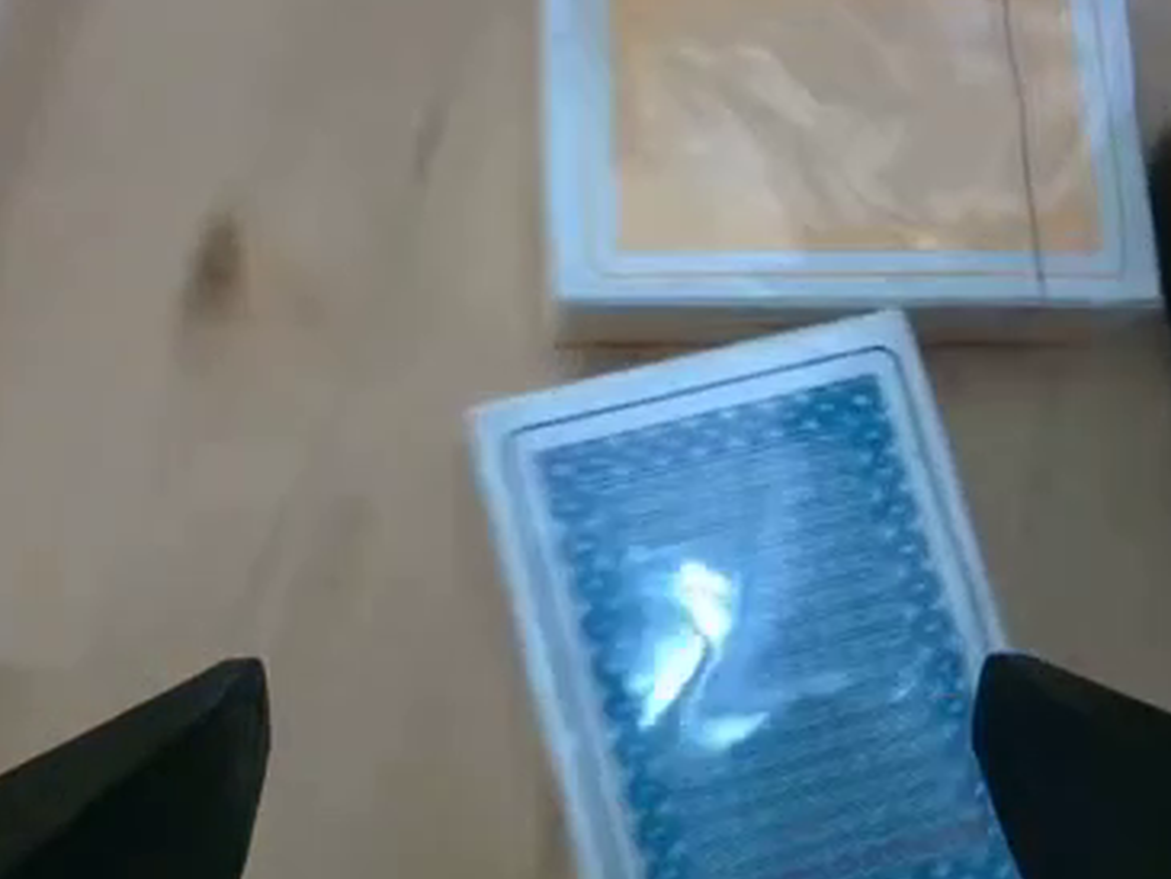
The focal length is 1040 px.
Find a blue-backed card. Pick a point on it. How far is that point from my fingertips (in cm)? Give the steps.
Where the fingertips would meet: pixel (631, 697), depth ≈ 11.0 cm
Blue-backed card: pixel (768, 684), depth ≈ 13.8 cm
Ahead = object depth − fingertip depth = 13.8 − 11.0 = 2.8 cm
Right of the fingertips ≈ 2.1 cm
Down from the fingertips ≈ 0.3 cm
Total distance = √(ahead² + right² + down²) = √(2.8² + 2.1² + 0.3²) = 3.5 cm
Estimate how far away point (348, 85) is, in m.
0.172
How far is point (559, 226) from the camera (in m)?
0.155
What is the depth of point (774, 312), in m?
0.156
